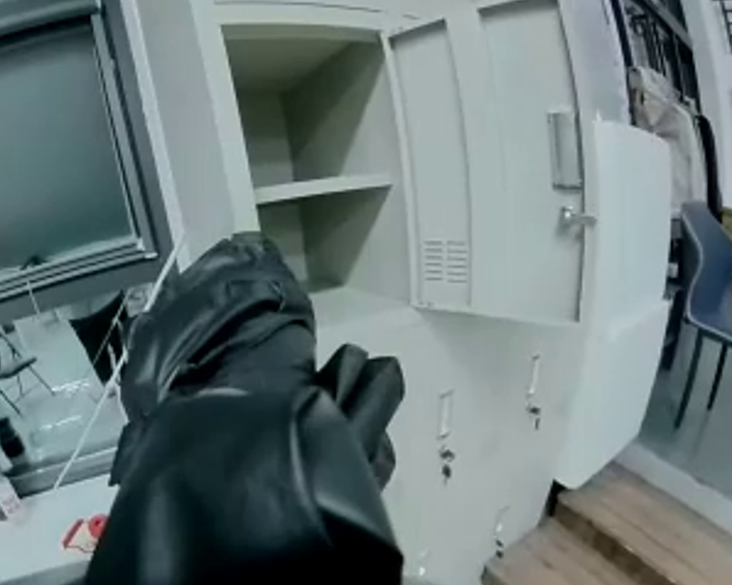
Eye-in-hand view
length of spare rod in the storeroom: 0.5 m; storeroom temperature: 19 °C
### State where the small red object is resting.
The small red object is on the white surface at the lower left.

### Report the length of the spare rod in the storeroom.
0.5 m

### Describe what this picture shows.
A shiny black item is held in front of pale lockers, one of them open with empty shelves, with a window on the left and wooden steps and a chair on the right.

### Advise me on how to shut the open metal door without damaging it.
Swing it gently on its hinges

### For the point at [3, 306] and the point at [222, 35], which is farther from the camera?
The point at [3, 306].

### How much distance separates the camera from the open locker @ [369, 165]?
687 mm.

### whether the point at [487, 301] is farther from the viewer than the point at [266, 89]
(yes/no)
No.

### From this vantage point, how far off is the point at [40, 283]?
799 mm.

